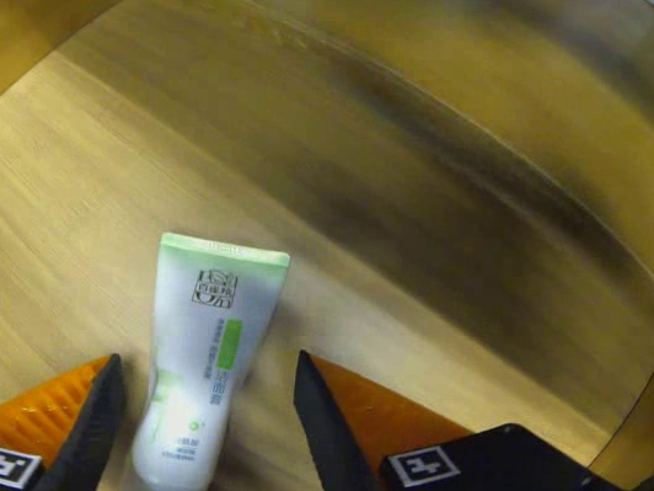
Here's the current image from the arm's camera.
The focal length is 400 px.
| deeper object, the point at (354,467) vs the point at (363,417) | The point at (363,417). |
| the point at (298,345) z distance from camera | 16.3 centimetres. |
| distance from camera to the point at (435,391) | 16.9 centimetres. |
| camera range to the point at (478,129) | 6.9 centimetres. |
| the point at (423,454) z distance from camera | 7.6 centimetres. |
| the point at (194,160) depth estimate | 17.3 centimetres. |
| d(the point at (423,454), the point at (194,160)) | 16.1 centimetres. |
